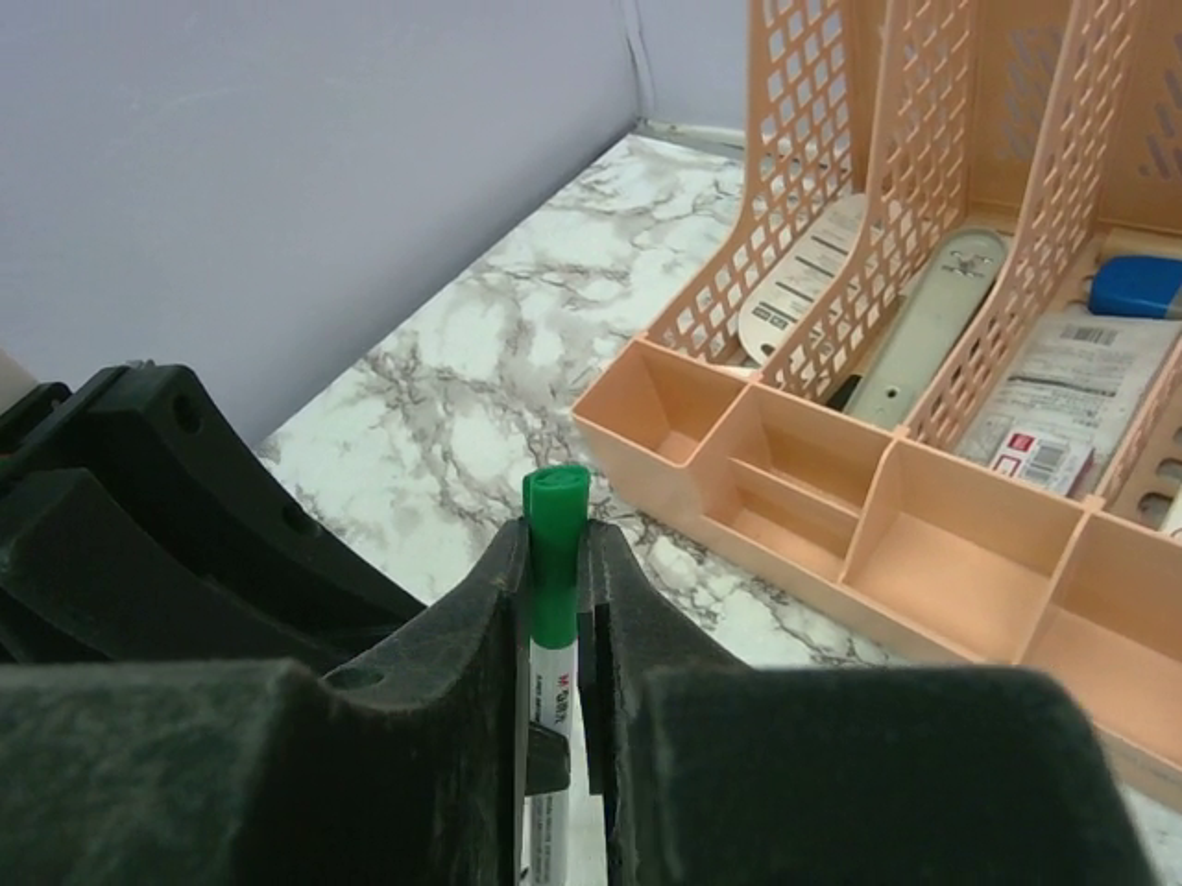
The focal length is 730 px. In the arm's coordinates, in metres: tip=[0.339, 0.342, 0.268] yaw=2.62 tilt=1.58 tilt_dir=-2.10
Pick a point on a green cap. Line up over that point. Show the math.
Green cap: pixel (553, 508)
Where the gripper would land: (561, 535)
Offset right in the image ~ 0.003 m
Offset up in the image ~ -0.004 m
Image right, in the arm's axes = (cos(yaw), sin(yaw)) = (cos(2.62), sin(2.62)) = (-0.867, 0.498)
Image up, in the arm's axes = (-sin(yaw), cos(yaw)) = (-0.498, -0.867)
Move = offset right * image right + offset up * image up = 0.003 * (-0.867, 0.498) + (-0.004) * (-0.498, -0.867) = (-0.001, 0.005) m
New position = tip + move = (0.339, 0.342) + (-0.001, 0.005) = (0.338, 0.347) m
Distance to move = sqrt((-0.001)**2 + 0.005**2) = 0.005 m
Lined up already (within 0.02 m)? 0.005 < 0.02, so yes
